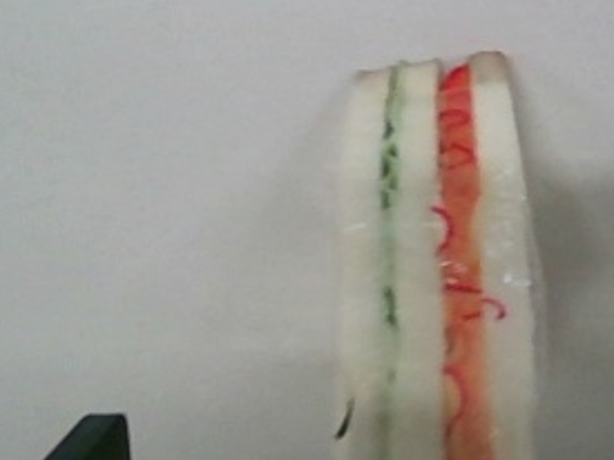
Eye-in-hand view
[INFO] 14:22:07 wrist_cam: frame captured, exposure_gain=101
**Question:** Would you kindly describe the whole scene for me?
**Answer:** A layered sandwich in clear wrapping lies on a plain, pale surface, with white bread around one green filling and one orange-red filling. The sandwich is on the right side of the view and runs out of the bottom of the frame. A dark object, probably a gripper finger, pokes in at the lower left corner.

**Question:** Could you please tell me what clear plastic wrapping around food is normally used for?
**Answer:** It is normally used to keep food fresh, clean and held together.

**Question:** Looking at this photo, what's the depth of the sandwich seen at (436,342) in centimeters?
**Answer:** about 21.6 centimeters

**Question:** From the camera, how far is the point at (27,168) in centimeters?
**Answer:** about 29.5 centimeters

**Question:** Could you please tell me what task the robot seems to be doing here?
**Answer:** Possibly reaching for a wrapped item

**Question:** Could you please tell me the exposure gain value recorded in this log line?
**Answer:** 101

